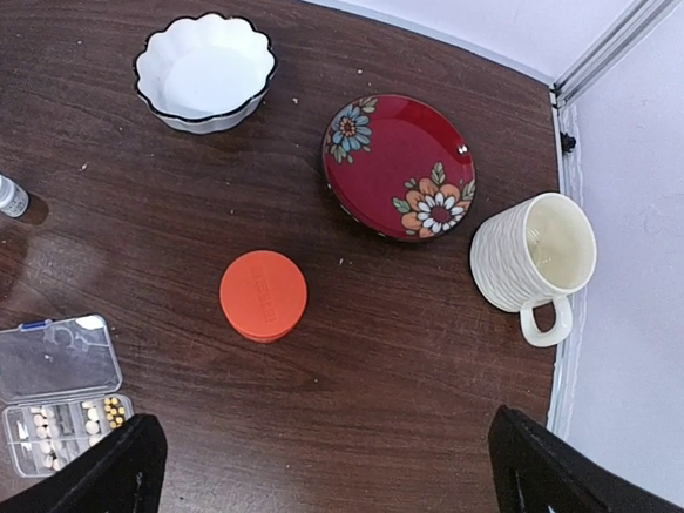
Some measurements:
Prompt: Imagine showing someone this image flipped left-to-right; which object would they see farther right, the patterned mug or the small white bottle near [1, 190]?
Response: the small white bottle

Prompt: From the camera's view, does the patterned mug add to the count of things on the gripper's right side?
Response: yes

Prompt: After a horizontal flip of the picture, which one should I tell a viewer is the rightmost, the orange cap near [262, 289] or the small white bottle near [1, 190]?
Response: the small white bottle

